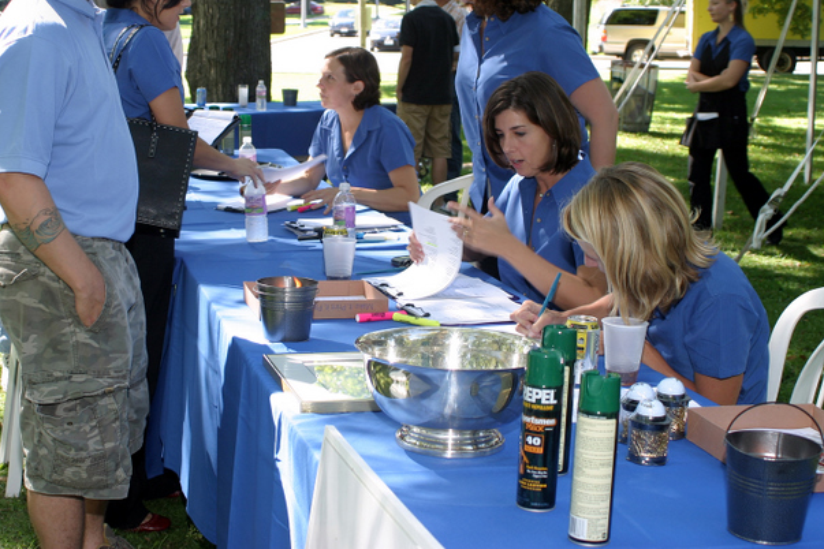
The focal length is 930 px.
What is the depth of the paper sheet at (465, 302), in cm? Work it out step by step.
Opposite edges: (397, 302), (516, 297)
Actual size ≈ 29.7 cm
Size in pixels = √((516 - 397)² + (302 - 297)²) = 119 px
Distance = focal length · actual size / size in pixels = 930 · 29.7 / 119 = 232.1 cm
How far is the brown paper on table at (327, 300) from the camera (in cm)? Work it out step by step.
Opposite edges: (244, 300), (389, 300)
Actual size ≈ 34.6 cm
Size in pixels = 389 - 244 = 145 px
Distance = focal length · actual size / size in pixels = 930 · 34.6 / 145 = 221.9 cm
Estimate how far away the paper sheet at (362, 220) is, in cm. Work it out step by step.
Opposite edges: (295, 219), (408, 226)
Actual size ≈ 40.5 cm
Size in pixels = √((408 - 295)² + (226 - 219)²) = 113 px
Distance = focal length · actual size / size in pixels = 930 · 40.5 / 113 = 333.3 cm
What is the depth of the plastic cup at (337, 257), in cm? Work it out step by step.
Opposite edges: (339, 236), (339, 279)
Actual size ≈ 11.6 cm
Size in pixels = 279 - 236 = 43 px
Distance = focal length · actual size / size in pixels = 930 · 11.6 / 43 = 250.9 cm
